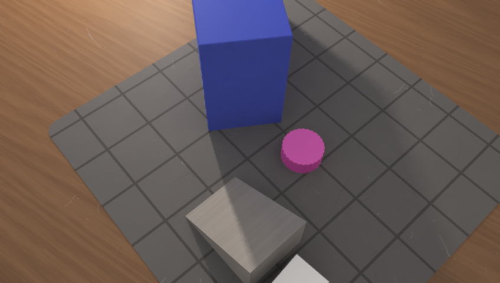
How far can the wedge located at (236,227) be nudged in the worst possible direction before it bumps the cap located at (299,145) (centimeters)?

5.1

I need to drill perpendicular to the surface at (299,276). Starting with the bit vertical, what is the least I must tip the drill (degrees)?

0

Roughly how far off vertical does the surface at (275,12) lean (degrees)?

90

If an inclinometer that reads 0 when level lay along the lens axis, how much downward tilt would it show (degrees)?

58

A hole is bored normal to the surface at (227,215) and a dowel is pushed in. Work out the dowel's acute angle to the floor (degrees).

60

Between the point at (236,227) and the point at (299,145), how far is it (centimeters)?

12.2

